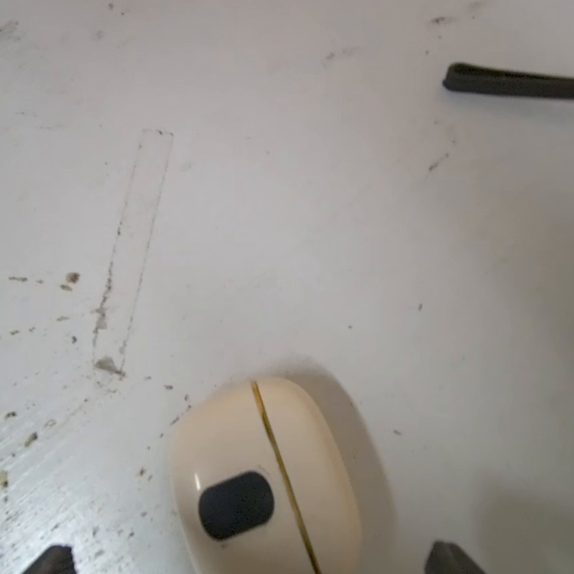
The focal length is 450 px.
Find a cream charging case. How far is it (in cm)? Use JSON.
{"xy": [267, 511], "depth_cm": 11.1}
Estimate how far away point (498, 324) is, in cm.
14.0
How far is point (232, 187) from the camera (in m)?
0.16
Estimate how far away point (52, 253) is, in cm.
15.9
